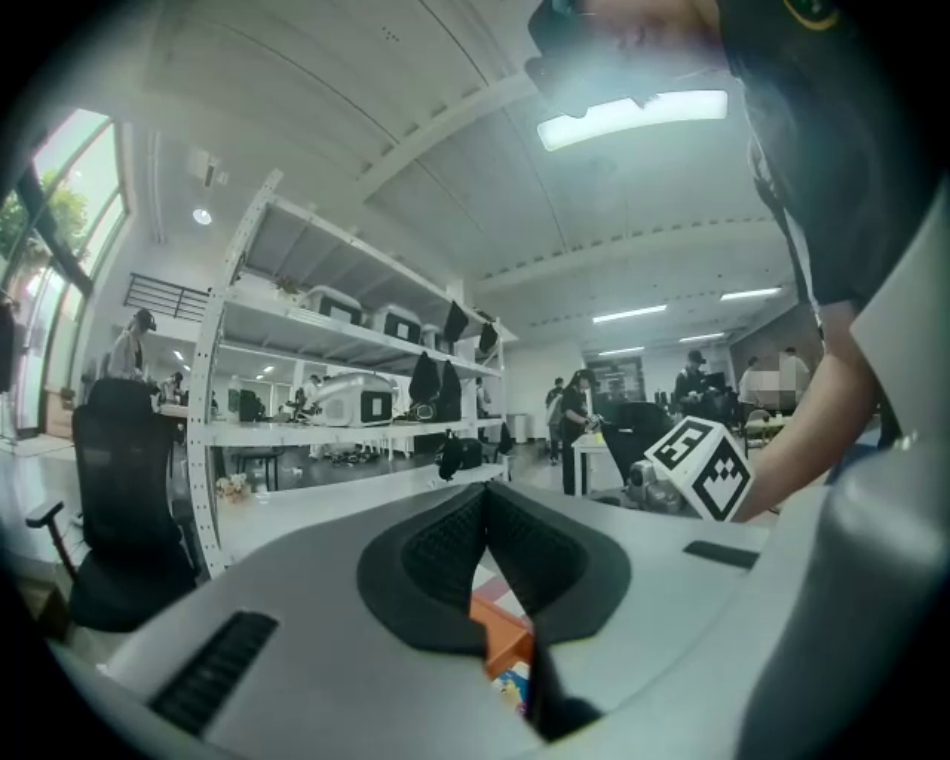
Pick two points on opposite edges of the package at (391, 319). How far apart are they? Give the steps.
True span ≈ 27.2 cm
Edge pixels: (374, 313), (420, 330)
Span in pixels = √((420 - 374)² + (330 - 313)²) = 49 px
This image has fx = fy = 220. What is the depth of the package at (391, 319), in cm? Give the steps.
Depth = focal length · true span / span in pixels = 220 · 27.2 / 49 = 122.1 cm
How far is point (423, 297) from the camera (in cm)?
139.4
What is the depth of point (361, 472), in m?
2.656
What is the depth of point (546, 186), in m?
1.492
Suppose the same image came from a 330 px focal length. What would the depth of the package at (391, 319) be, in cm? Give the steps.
Depth = focal length · true span / span in pixels = 330 · 27.2 / 49 = 183.2 cm
